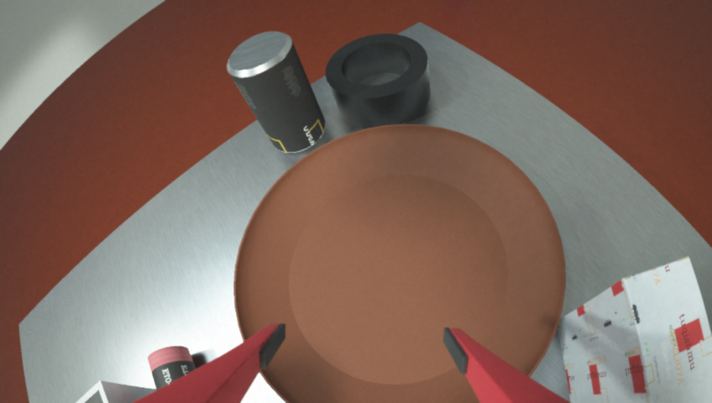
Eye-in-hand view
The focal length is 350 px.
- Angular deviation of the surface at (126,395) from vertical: 0 degrees
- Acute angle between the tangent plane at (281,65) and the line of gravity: 1 degree
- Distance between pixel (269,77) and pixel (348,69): 127mm
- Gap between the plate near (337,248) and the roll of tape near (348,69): 21mm
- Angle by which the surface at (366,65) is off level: 90 degrees
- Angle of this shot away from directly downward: 32 degrees
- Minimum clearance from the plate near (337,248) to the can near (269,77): 30mm
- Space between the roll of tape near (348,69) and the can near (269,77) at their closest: 18mm
